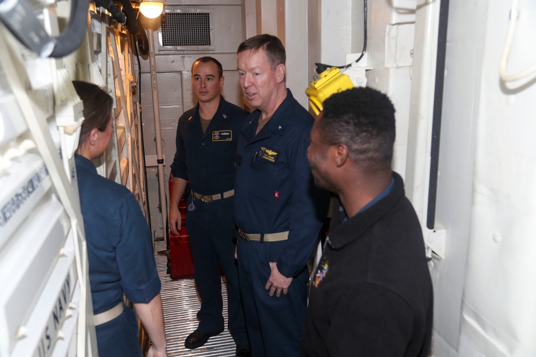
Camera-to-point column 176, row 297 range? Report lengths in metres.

4.38 m.

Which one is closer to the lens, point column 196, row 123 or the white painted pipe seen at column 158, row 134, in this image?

Point column 196, row 123.

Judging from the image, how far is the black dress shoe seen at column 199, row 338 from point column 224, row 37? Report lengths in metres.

2.46 m.

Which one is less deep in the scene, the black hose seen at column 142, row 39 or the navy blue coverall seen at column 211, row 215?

The navy blue coverall.

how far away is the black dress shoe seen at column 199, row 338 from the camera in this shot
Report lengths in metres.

3.91 m.

